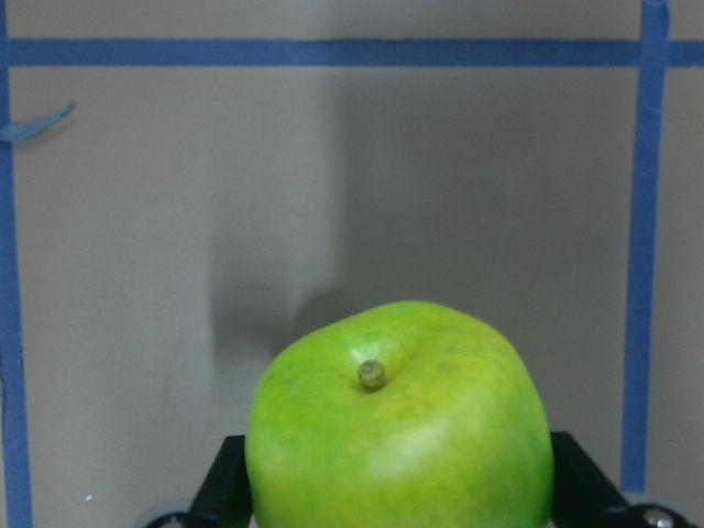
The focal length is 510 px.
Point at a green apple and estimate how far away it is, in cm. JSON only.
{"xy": [399, 417], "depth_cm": 12.5}
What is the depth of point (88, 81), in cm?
18.5
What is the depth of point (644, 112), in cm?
19.1
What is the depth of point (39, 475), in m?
0.197
